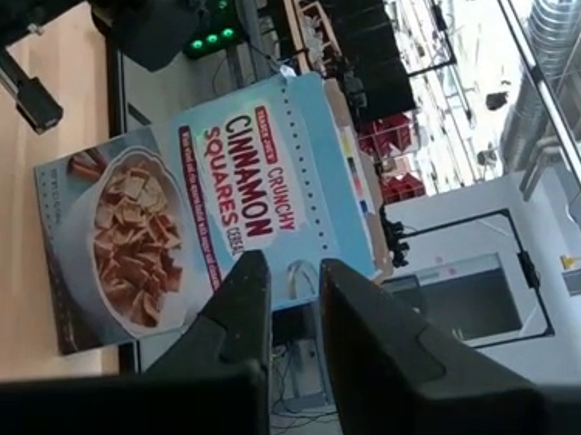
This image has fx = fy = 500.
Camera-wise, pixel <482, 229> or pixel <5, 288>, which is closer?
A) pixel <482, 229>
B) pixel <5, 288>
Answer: B)
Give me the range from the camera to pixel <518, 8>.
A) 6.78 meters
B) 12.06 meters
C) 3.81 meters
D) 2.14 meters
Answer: C)
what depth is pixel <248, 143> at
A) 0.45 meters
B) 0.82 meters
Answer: A)
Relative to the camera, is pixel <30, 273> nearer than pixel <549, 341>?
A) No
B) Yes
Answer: B)
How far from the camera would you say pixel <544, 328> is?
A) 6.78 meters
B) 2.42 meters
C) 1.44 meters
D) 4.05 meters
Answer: D)
